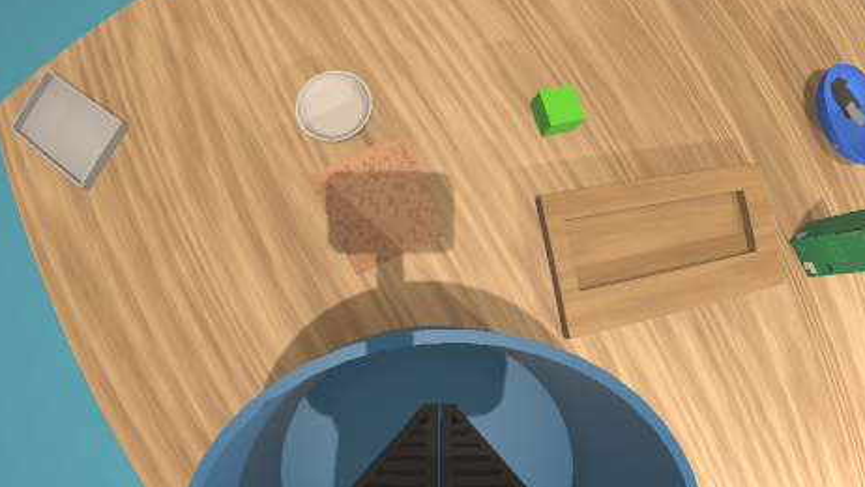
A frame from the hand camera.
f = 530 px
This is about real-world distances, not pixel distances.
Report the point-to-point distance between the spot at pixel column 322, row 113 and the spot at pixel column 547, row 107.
~0.148 metres

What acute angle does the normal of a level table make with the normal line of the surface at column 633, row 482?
~89°

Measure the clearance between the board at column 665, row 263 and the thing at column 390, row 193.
~0.062 metres

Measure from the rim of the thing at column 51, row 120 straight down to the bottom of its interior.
~0.010 metres

